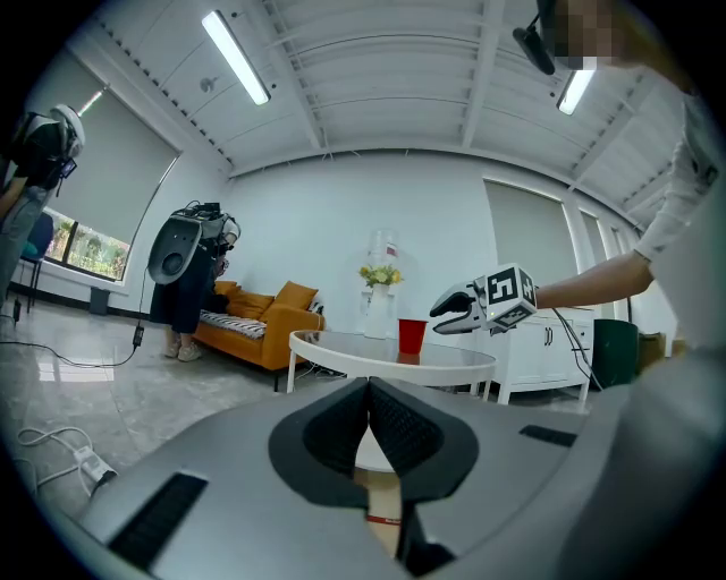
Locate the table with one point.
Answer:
(339,349)

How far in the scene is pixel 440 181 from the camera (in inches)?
67.37

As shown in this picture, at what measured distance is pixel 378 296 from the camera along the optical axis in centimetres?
75.1

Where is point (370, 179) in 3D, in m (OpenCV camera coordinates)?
(0.053, -1.364, 1.862)

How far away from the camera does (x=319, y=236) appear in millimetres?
1797

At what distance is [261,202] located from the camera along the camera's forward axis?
2.10 meters

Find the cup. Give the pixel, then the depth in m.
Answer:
(412, 334), 0.374 m

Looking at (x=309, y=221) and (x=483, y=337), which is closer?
(x=483, y=337)

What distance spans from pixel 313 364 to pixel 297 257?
3.668 feet

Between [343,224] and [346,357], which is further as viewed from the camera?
[343,224]

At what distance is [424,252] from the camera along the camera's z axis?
1573mm

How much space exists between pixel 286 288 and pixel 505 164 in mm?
3204

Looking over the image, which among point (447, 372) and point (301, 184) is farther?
point (301, 184)

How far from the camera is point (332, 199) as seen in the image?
1880 millimetres

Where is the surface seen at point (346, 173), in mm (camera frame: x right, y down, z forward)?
(-249, -1519, 1944)

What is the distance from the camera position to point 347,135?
72.83 inches

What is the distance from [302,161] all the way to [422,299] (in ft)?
8.61

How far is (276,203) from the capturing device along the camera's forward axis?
2.04 meters

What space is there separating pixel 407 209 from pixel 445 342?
138.5 centimetres
